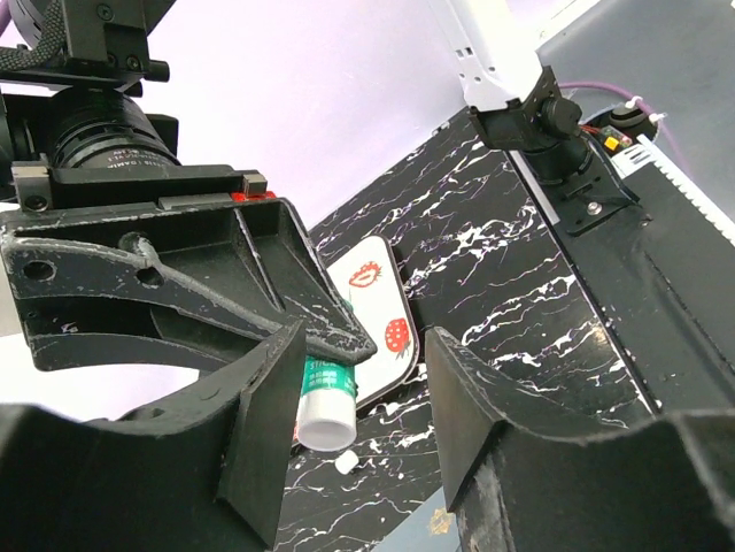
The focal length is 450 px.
lateral correction for the small white cap located at (x=348, y=460): Left
the small white cap located at (x=348, y=460) forward separation from the fingertips along the gripper's pointing direction: 10.5 centimeters
